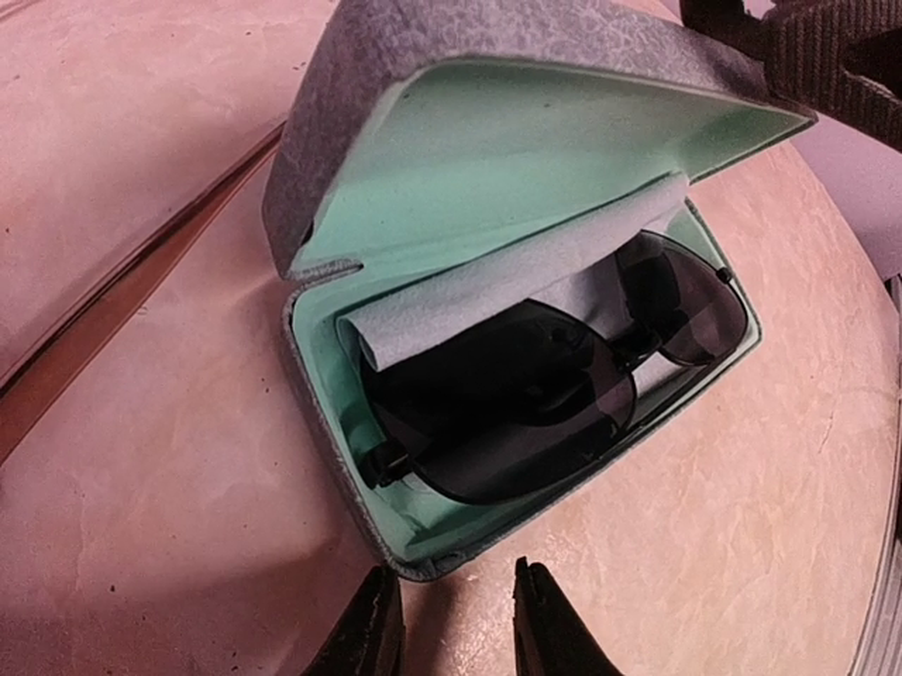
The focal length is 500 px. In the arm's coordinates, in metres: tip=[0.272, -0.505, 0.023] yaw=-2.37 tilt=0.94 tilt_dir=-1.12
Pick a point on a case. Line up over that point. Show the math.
Case: pixel (455, 130)
Spot straight below the gripper: (435, 581)
Error right in the picture ≈ -0.018 m (measured in the arm's xy plane; from this camera angle, the point appears right of the landing spot)
Error up in the picture ≈ 0.072 m
Picture right, in the arm's axes = (cos(yaw), sin(yaw)) = (cos(-2.37), sin(-2.37)) = (-0.717, -0.697)
Picture up, in the arm's axes = (-sin(yaw), cos(yaw)) = (0.697, -0.717)
Move = error right · picture right + error up · picture up = -0.018 · (-0.717, -0.697) + 0.072 · (0.697, -0.717) = (0.063, -0.039) m
Target = tip + move = (0.272, -0.505) + (0.063, -0.039) = (0.335, -0.544) m
Length of the move = √(0.063² + (-0.039)²) = 0.074 m
Lined up to begin with (within 0.02 m)? 0.074 ≥ 0.02, so no
